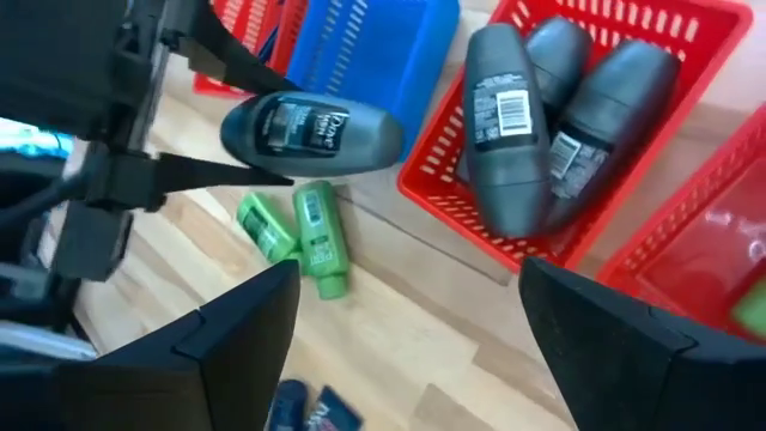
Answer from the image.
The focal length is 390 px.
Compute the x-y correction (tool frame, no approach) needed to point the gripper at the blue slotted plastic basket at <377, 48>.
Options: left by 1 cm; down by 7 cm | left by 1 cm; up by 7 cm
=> left by 1 cm; up by 7 cm
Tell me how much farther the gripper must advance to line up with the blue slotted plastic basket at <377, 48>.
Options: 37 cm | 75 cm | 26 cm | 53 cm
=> 26 cm
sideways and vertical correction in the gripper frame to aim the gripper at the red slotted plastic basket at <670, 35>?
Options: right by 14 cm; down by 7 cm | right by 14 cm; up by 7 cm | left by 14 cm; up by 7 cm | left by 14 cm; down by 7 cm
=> right by 14 cm; up by 7 cm
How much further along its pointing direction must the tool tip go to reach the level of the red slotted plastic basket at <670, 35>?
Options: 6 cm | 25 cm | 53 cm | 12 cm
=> 12 cm
